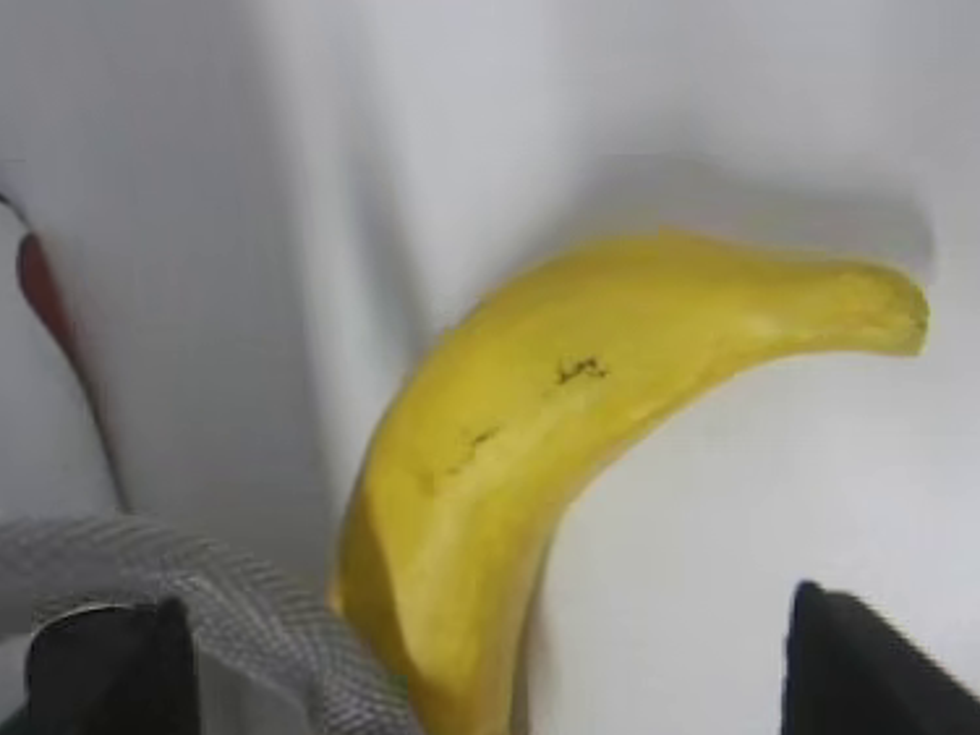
- lateral offset of the banana at (531,453) from the gripper fingers? No need to be exact.
- 0.01m right
- How far is the banana at (531,453) beyond where the jaws currently end, along the gripper axis?
A) 0.09m
B) 0.03m
C) 0.05m
D) 0.02m
- A
